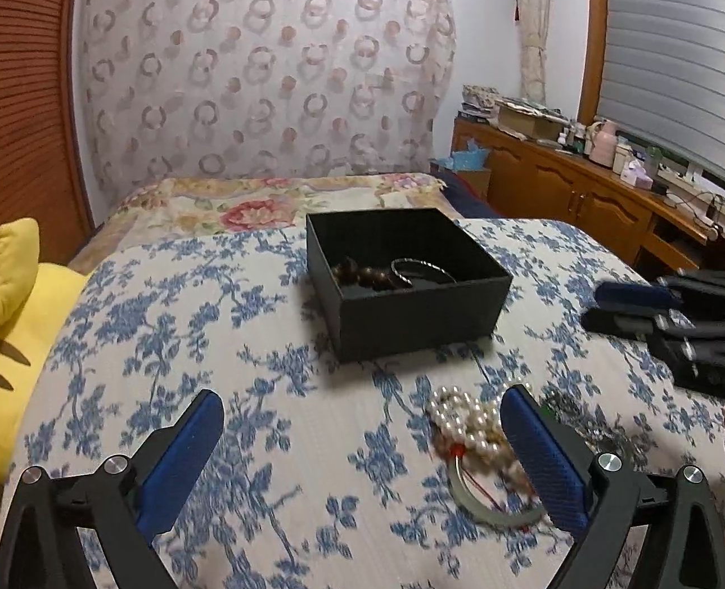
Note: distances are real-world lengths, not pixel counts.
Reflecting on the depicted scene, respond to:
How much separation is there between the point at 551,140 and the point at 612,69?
65.3 centimetres

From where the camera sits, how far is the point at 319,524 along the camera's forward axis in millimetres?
143

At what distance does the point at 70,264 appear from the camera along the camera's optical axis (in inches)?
27.82

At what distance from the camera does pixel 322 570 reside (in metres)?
0.123

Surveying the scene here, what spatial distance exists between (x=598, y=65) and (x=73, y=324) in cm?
237.7

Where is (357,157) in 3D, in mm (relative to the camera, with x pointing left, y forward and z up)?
(32, 2090, 875)

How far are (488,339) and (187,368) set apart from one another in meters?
0.229

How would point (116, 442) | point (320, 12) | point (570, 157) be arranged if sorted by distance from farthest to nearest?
point (320, 12) → point (570, 157) → point (116, 442)

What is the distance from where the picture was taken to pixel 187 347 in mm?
233

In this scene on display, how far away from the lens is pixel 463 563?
0.126m

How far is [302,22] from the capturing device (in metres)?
1.506

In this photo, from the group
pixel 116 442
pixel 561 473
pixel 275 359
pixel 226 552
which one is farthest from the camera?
pixel 275 359

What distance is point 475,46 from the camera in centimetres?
181.3

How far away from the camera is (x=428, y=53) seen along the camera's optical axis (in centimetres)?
176.2

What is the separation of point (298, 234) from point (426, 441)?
0.273 m

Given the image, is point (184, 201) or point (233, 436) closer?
point (233, 436)

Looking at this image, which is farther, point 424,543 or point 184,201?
point 184,201

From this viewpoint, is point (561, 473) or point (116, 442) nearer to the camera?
point (561, 473)

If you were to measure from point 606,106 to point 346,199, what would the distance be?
1.641 meters

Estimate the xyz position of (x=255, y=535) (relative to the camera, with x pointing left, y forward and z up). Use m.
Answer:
(0.052, 0.134, -0.118)

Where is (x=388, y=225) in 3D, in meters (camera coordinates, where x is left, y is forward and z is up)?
(-0.025, 0.319, 0.065)

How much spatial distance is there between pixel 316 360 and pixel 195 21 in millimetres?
2097

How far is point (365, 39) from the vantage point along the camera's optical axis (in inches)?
65.07
